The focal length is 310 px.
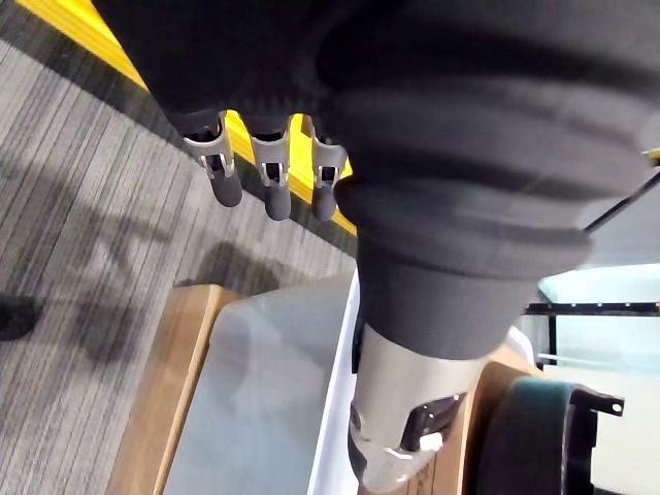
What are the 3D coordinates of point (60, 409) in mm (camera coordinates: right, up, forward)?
(-395, -216, 445)

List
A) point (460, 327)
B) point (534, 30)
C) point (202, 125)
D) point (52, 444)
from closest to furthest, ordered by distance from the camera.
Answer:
point (534, 30) → point (460, 327) → point (202, 125) → point (52, 444)

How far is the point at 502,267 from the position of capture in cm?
5.9

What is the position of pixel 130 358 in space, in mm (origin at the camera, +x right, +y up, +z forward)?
(-335, -162, 509)

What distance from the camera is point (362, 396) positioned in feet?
0.308

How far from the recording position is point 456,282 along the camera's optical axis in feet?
0.205

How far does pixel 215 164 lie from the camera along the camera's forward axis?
0.496 ft

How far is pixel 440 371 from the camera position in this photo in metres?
0.075

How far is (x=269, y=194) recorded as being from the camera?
0.190 meters

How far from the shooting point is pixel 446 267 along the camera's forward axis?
6.0cm

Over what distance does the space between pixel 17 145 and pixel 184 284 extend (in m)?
0.305

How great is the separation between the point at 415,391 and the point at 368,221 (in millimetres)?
48

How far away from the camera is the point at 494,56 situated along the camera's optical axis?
0.042 metres

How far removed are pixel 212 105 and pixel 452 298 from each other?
79 millimetres

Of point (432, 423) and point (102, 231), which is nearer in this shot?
point (432, 423)

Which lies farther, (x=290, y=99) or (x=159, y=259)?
(x=159, y=259)

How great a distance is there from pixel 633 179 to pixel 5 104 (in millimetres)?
685

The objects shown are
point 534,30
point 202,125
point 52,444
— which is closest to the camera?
point 534,30

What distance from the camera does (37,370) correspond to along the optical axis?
435 mm

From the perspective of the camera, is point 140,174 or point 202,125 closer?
point 202,125

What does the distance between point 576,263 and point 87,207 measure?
0.622m

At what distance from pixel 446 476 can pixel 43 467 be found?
55.9 centimetres

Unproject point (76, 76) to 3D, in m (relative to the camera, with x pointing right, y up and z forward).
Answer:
(-0.420, 0.293, 0.501)
